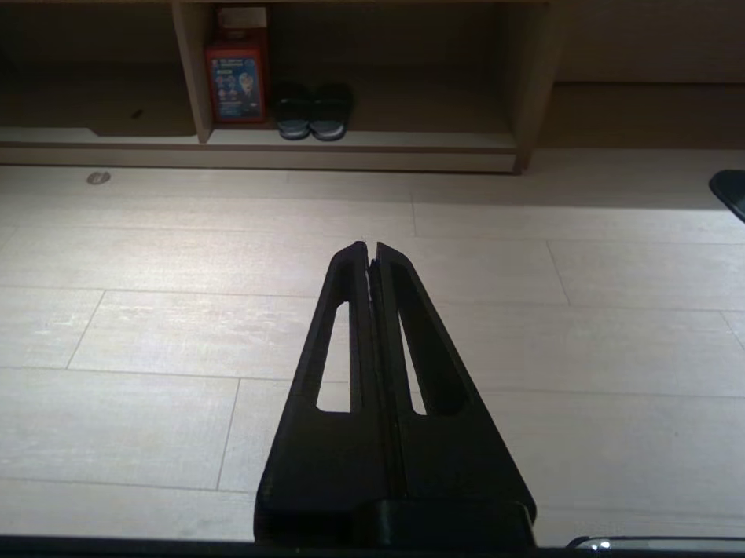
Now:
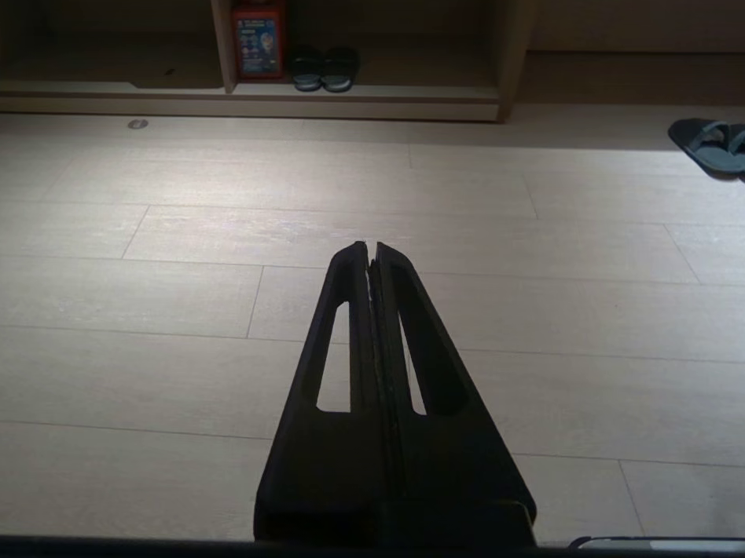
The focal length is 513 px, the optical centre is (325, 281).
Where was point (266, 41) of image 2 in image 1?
[245, 83]
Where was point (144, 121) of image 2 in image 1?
[106, 174]
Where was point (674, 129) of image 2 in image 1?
[718, 181]
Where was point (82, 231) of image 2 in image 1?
[21, 328]
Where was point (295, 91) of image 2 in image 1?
[279, 139]
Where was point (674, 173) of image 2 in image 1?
[724, 241]
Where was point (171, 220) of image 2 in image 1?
[130, 312]
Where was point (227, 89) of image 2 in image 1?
[201, 138]
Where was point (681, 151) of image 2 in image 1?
[729, 210]
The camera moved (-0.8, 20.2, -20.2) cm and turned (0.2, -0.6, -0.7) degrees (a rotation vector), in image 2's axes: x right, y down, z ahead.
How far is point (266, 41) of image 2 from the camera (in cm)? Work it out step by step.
Same point in image 1: (245, 83)
Lens distortion: small
Corrected for the turn = (245, 83) rotated by (-0.2, 0.6, 0.7) degrees = (253, 84)
Parallax in y = 84 - 41 = 43 px
Pixels from centre = 84 - 281 = -197 px
Depth = (focal length * move down - pixels from centre * move ahead) / parallax = (513 * 20.2 - (-197) * (-20.2)) / 43 = (10362.6 - 3979.4) / 43 = 6383.2 / 43 = 148.4 cm
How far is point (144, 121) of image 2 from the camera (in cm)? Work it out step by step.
Same point in image 1: (106, 174)
Lens distortion: small
Corrected for the turn = (106, 174) rotated by (-0.2, 0.6, 0.7) degrees = (114, 174)
Parallax in y = 174 - 121 = 53 px
Pixels from centre = 174 - 281 = -107 px
Depth = (focal length * move down - pixels from centre * move ahead) / parallax = (513 * 20.2 - (-107) * (-20.2)) / 53 = (10362.6 - 2161.4) / 53 = 8201.2 / 53 = 154.7 cm
